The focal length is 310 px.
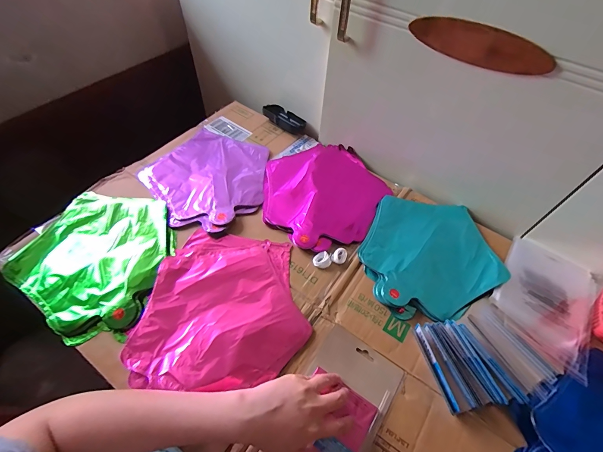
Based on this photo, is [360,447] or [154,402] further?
[360,447]

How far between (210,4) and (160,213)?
0.602 m

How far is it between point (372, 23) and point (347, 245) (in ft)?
1.190

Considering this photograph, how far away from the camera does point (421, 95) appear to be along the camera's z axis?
23.14 inches

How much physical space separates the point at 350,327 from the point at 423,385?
0.123 metres

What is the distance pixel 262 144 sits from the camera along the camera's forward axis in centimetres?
71.9

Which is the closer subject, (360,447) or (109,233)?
(360,447)

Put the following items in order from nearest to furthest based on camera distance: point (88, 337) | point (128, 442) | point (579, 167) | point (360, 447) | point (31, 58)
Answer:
1. point (128, 442)
2. point (360, 447)
3. point (88, 337)
4. point (579, 167)
5. point (31, 58)

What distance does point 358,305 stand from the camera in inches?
19.53

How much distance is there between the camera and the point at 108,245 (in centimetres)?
52.4

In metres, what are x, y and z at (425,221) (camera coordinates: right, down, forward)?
(0.235, -0.009, 0.591)

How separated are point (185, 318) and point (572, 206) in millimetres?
682

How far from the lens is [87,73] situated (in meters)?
0.898

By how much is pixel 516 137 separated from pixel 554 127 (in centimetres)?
5.5

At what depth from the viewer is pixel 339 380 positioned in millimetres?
426

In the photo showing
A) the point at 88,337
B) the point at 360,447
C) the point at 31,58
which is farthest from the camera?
the point at 31,58

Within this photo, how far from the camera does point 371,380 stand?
0.434 m

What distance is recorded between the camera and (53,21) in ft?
2.242

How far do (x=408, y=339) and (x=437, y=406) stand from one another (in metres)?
0.091

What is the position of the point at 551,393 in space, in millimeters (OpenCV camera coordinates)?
(338, 228, 423)

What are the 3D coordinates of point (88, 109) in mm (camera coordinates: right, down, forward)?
(-585, -320, 857)

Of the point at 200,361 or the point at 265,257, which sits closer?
the point at 200,361

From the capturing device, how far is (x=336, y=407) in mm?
370
